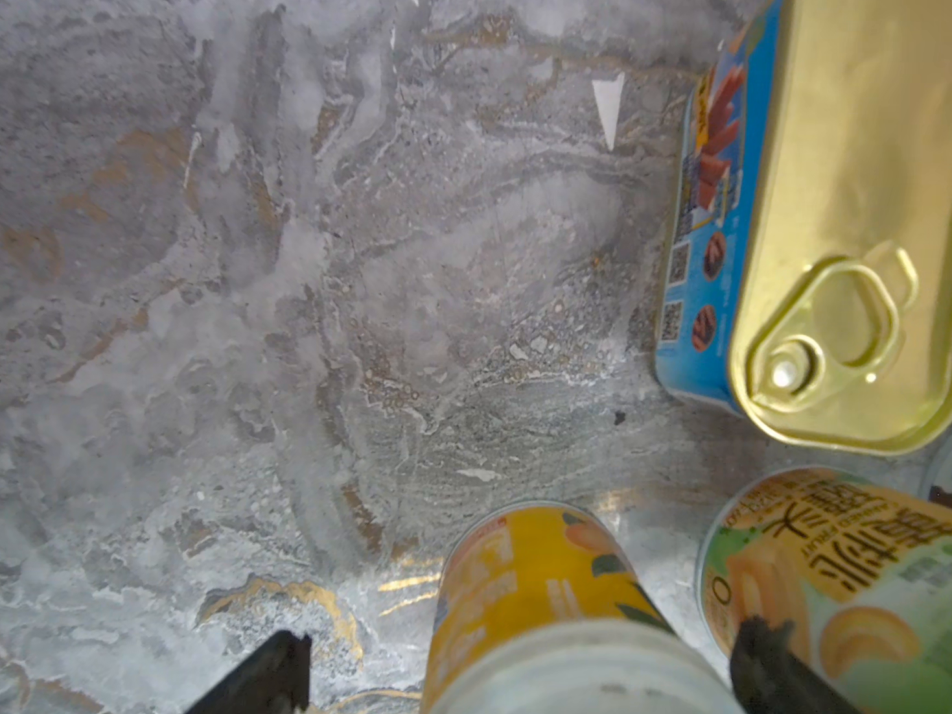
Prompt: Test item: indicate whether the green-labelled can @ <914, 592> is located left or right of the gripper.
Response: Should be right.

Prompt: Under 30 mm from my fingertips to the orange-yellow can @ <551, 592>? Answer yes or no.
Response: Yes

